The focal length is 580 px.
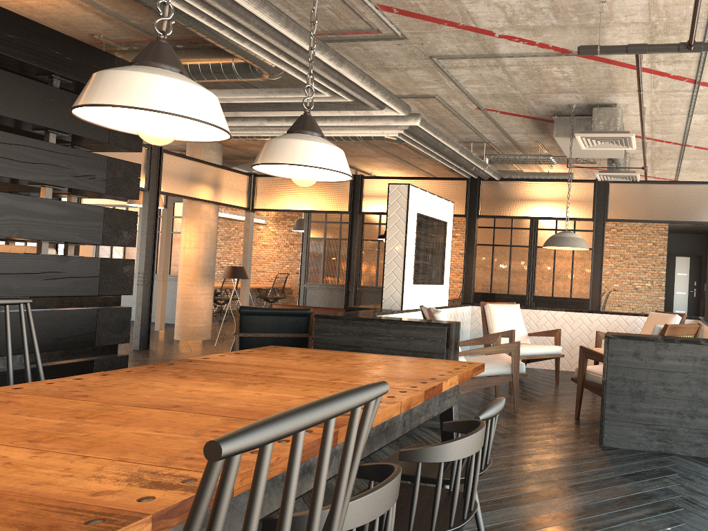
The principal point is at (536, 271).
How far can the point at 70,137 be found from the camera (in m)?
4.24

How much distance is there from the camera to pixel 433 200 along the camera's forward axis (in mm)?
6480

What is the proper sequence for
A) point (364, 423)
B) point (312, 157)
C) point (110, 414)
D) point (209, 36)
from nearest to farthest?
point (364, 423) < point (110, 414) < point (312, 157) < point (209, 36)

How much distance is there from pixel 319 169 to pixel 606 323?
573cm

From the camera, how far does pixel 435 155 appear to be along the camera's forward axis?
24.3 feet

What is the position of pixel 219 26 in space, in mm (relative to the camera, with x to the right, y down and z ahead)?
(-2064, -1590, 3737)

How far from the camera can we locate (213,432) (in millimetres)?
1386

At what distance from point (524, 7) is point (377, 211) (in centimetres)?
578

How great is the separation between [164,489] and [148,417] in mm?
583

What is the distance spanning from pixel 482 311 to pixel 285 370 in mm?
4769

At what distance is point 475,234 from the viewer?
8815mm

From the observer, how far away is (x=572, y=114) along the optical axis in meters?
6.53

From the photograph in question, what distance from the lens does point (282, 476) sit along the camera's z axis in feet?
4.34

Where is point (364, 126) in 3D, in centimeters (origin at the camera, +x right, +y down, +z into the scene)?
(-181, -152, 603)

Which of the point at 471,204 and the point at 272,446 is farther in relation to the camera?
the point at 471,204

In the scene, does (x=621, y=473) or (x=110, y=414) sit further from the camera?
(x=621, y=473)

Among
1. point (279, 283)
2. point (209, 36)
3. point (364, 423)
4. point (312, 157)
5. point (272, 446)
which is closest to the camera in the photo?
point (272, 446)

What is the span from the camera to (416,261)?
613cm

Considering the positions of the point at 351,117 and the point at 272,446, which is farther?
the point at 351,117

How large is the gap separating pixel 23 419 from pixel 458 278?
12517 millimetres

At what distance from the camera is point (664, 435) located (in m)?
4.14

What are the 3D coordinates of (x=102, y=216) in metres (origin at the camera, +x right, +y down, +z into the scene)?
(-3.29, -0.42, 4.36)

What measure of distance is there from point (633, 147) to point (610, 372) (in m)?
3.02
